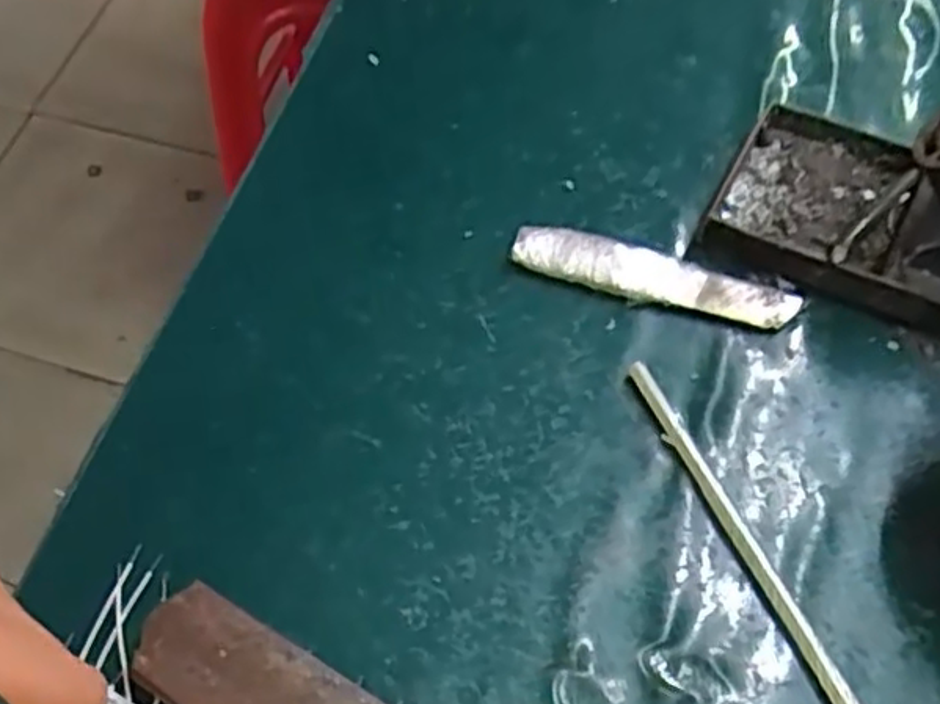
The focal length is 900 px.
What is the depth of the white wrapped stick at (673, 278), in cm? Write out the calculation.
Edge pixels: (515, 239), (793, 318)
Physical size ≈ 10.6 cm
Size in pixels = √((793 − 515)² + (318 − 239)²) = 289 px
Depth = focal length × physical size / size in pixels = 900 × 10.6 / 289 = 33.0 cm
